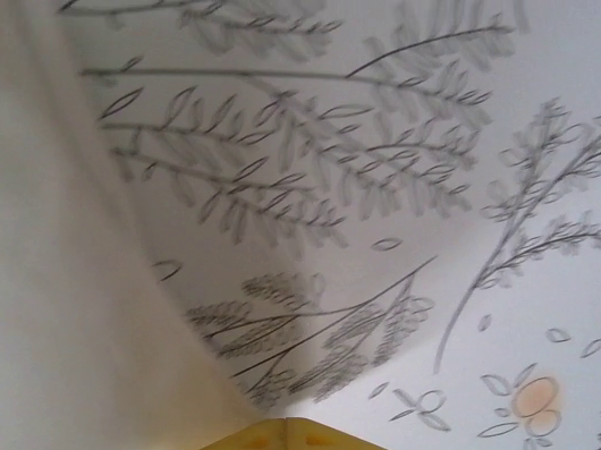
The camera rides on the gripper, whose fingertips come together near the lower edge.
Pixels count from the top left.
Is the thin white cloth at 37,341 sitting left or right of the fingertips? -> left
